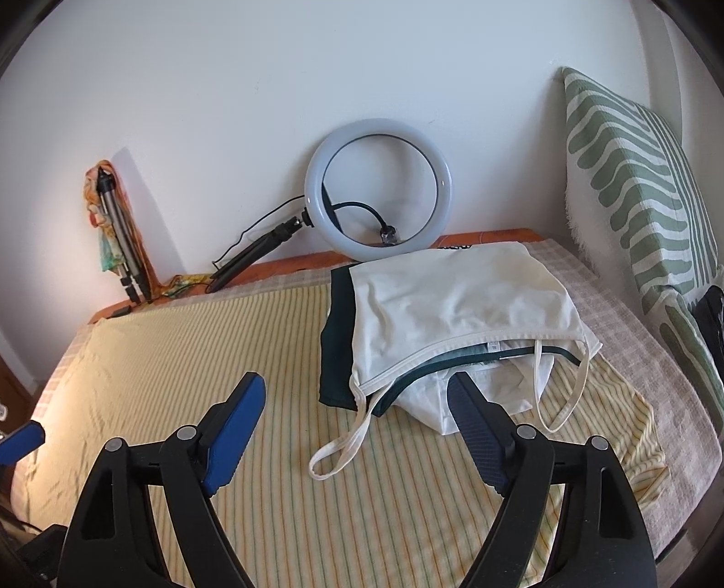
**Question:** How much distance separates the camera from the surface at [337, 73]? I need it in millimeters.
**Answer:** About 351 mm from the camera.

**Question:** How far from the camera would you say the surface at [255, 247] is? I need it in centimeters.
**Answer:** 46.3 cm or so.

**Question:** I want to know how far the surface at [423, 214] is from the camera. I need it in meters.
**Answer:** The depth is 0.514 m.

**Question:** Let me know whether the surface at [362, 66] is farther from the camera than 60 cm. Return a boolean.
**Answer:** False

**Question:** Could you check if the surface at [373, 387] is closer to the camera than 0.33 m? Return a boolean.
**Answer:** True

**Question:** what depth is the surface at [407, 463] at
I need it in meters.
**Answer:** About 0.210 m.

